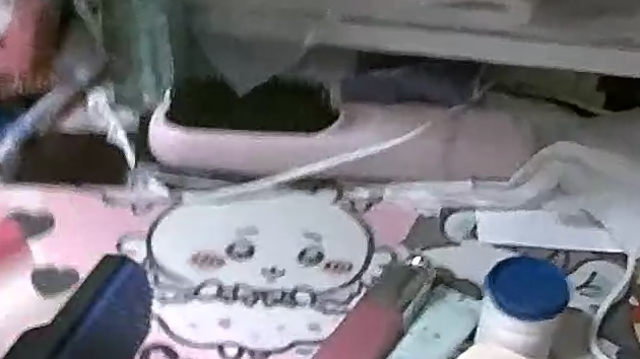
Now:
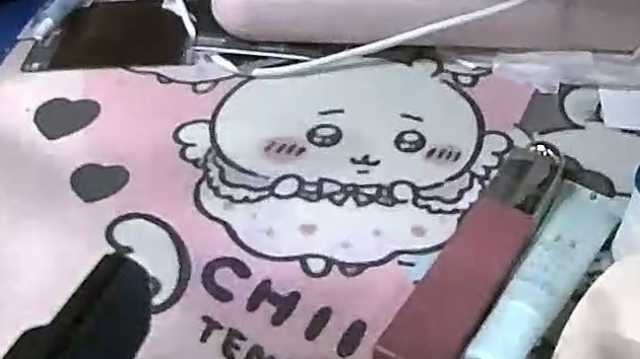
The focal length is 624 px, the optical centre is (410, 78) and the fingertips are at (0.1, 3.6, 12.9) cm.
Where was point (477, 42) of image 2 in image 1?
[373, 173]
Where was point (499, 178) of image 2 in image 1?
[381, 285]
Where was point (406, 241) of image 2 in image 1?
[304, 334]
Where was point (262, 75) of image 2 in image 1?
[190, 200]
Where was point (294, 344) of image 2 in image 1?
out of view
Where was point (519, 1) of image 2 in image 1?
[408, 137]
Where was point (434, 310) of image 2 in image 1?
out of view
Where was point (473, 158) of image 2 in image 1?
[363, 270]
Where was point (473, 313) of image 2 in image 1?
out of view
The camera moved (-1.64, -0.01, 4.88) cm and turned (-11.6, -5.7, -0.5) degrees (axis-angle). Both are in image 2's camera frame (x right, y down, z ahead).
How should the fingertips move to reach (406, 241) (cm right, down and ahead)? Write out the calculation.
Match in image 1: (304, 334)
Lens distortion: too large to triangulate
Depth ≈ 18.6 cm
Right of the camera = (x - centre x) · depth / focal length = (406 - 410) · 18.6 / 624 = -0.1 cm
Down from the camera = (y - centre y) · depth / focal length = (241 - 78) · 18.6 / 624 = 4.9 cm
Offset = (right, down, depth) - fingertips = (-0.1, 4.9, 18.6) - (0.1, 3.6, 12.9) = (-0.2, 1.3, 5.7) cm
Between the fingers? no
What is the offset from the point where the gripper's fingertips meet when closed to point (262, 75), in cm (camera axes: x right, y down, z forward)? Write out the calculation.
Match in image 1: (190, 200)
Lens distortion: too large to triangulate
Depth ≈ 24.6 cm
Right of the camera ≈ -6.0 cm
Down from the camera ≈ -0.1 cm
Offset = (right, down, depth) - fingertips = (-6.0, -0.1, 24.6) - (0.1, 3.6, 12.9) = (-6.1, -3.7, 11.7) cm
Between the fingers? no
